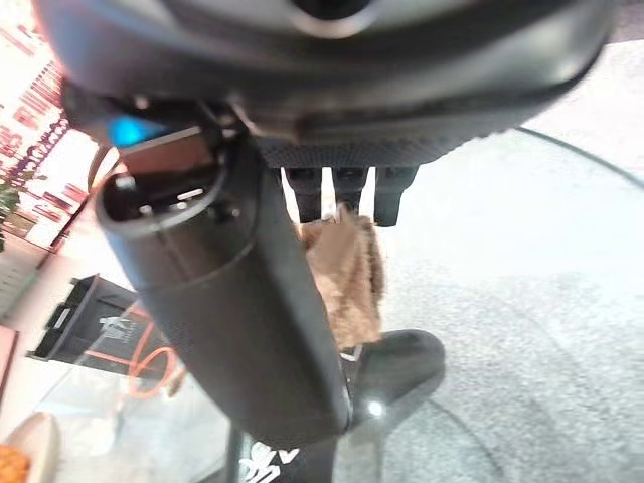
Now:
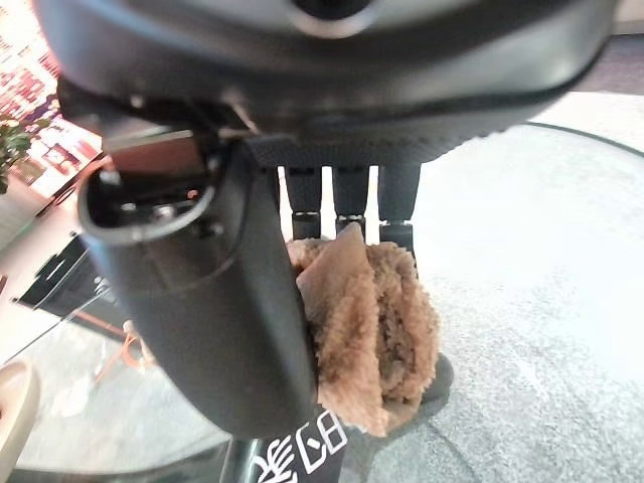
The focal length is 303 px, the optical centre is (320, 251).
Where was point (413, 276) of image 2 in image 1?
[317, 288]
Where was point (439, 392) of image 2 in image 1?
[434, 369]
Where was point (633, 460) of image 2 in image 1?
[623, 402]
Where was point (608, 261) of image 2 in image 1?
[574, 216]
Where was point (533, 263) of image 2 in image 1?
[506, 230]
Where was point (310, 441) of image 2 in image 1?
hidden
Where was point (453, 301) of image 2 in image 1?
[438, 280]
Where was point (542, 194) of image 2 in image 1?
[506, 163]
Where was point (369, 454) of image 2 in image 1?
[381, 439]
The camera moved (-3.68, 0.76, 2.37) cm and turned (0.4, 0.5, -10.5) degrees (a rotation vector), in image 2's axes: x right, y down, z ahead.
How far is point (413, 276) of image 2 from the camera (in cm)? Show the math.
Match in image 1: (317, 288)
Lens distortion: small
Without the rotation = (317, 288) rotated by (-0.4, -0.5, 10.5) degrees = (307, 289)
Shift in x = 307 - 413 = -106 px
Pixels from centre = 307 - 320 = -13 px
Depth = (focal length * move right - pixels from centre * move ahead) / shift = (303 * (-3.68) - (-13) * 2.37) / (-106) = (-1115.04 - (-30.81)) / (-106) = -1084.23 / (-106) = 10.2 cm
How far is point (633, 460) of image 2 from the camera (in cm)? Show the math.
Match in image 1: (623, 402)
Lens distortion: too large to triangulate
Depth by eye ~ 33.4 cm
